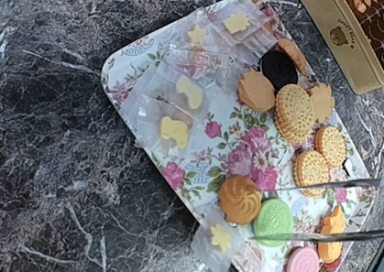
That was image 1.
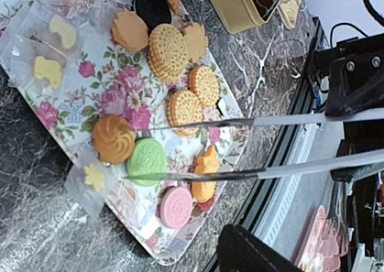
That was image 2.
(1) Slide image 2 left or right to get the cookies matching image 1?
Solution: right
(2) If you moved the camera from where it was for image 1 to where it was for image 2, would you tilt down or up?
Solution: down
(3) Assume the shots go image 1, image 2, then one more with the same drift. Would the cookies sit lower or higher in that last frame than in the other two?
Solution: higher
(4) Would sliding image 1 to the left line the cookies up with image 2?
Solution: yes
